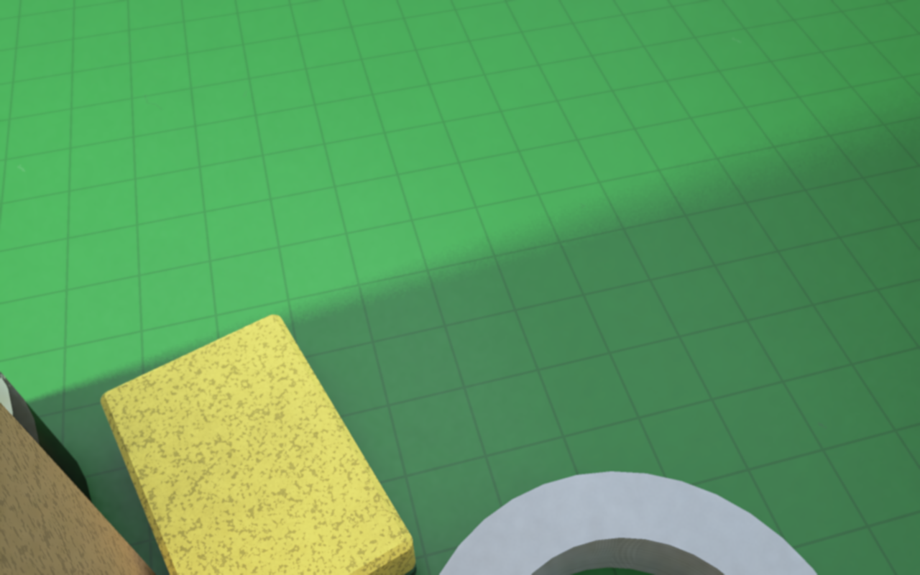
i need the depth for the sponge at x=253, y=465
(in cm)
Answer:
about 23.6cm
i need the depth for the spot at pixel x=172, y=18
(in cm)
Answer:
about 40.9cm
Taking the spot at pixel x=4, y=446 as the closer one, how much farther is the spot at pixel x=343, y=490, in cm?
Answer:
about 8.8cm
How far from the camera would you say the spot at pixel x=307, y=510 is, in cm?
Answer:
about 22.7cm
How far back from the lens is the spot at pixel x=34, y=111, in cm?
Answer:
about 36.8cm
